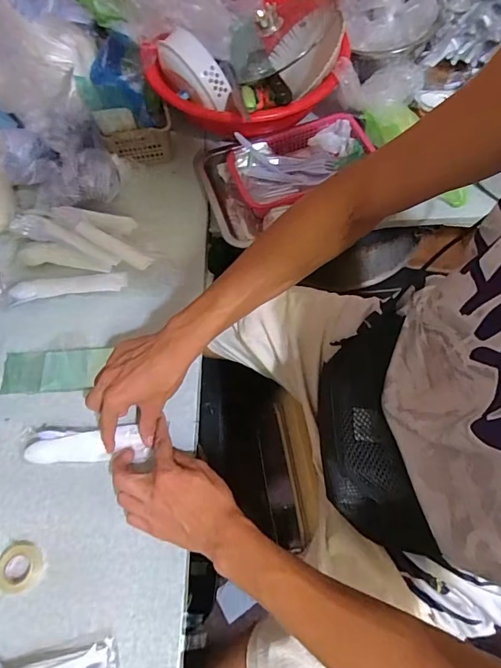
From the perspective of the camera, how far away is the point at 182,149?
724mm

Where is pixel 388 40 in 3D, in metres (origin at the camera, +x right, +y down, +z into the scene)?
(0.245, -0.524, 0.677)

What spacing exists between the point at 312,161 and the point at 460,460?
19.37 inches

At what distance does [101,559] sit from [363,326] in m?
0.412

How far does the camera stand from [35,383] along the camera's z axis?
0.577 m

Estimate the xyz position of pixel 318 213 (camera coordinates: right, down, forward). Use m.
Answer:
(0.069, -0.123, 0.403)

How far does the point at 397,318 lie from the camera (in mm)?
513

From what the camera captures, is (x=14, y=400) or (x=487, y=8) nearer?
(x=14, y=400)

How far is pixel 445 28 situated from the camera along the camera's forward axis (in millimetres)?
667

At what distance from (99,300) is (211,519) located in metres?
0.339

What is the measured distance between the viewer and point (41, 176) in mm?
635

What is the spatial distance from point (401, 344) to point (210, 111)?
45.3 cm

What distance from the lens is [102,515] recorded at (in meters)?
0.527

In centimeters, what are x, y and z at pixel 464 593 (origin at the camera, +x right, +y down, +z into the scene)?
(20.9, 24.8, 43.8)

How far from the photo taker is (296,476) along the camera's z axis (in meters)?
0.665

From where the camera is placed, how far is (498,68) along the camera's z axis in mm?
258

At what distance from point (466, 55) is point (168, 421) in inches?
31.99

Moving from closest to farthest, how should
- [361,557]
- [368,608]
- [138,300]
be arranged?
[368,608]
[361,557]
[138,300]

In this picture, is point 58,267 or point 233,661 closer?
point 233,661

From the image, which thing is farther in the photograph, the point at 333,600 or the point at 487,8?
the point at 487,8

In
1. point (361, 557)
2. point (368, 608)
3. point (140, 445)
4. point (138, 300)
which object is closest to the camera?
point (368, 608)

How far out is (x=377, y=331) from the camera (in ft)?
1.708

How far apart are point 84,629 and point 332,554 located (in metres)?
0.276
